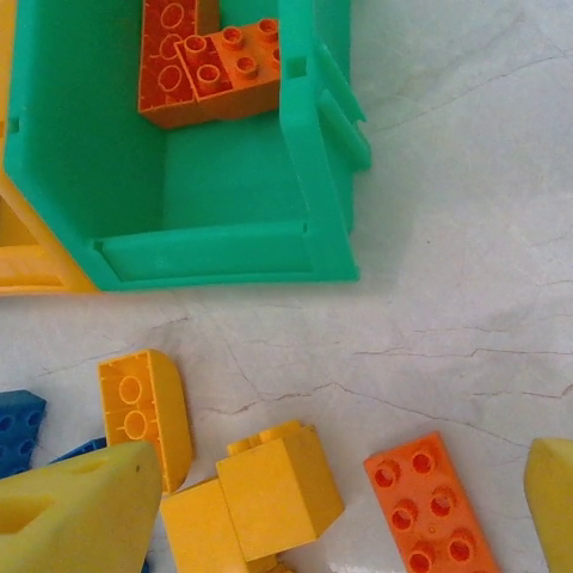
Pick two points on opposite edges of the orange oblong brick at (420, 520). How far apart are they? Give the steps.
Real size ≈ 3.1 cm
Endpoints: (392, 532), (468, 500)
Size in pixels = √((468 − 392)² + (532 − 500)²) = 82 px
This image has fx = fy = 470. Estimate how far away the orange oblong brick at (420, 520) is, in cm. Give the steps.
Depth = focal length × real size ÷ size in pixels = 470 × 3.1 ÷ 82 = 17.8 cm
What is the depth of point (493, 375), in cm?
18.1
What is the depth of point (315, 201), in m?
0.15
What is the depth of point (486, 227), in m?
0.19
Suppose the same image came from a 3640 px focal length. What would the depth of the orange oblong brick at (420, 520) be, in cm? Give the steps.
Depth = focal length × real size ÷ size in pixels = 3640 × 3.1 ÷ 82 = 137.6 cm
